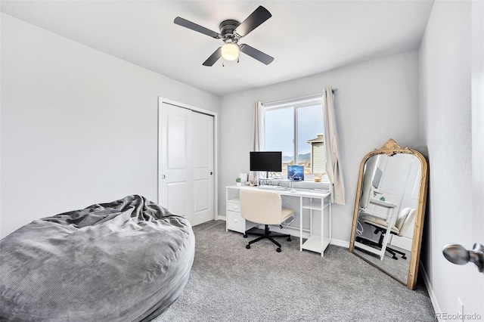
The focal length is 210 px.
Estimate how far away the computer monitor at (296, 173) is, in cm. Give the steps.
Endpoints: (287, 172), (304, 172)
Real size ≈ 26.3 cm
Apparent size = 304 − 287 = 17 px
Distance from the camera = focal length × real size ÷ apparent size = 210 × 26.3 ÷ 17 = 324.9 cm
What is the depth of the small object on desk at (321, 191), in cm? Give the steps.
Endpoints: (312, 190), (329, 191)
Real size ≈ 24.3 cm
Apparent size = √((329 − 312)² + (191 − 190)²) = 17 px
Distance from the camera = focal length × real size ÷ apparent size = 210 × 24.3 ÷ 17 = 300.2 cm
